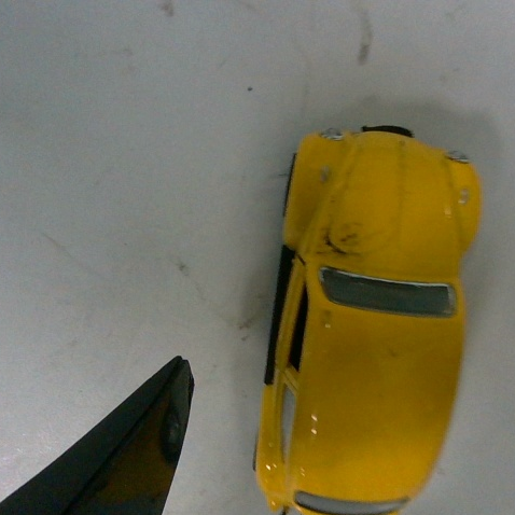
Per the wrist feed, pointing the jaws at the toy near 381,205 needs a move up.
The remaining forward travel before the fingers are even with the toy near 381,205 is 0.011 metres.
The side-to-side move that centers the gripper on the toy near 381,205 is 0.007 metres to the right.
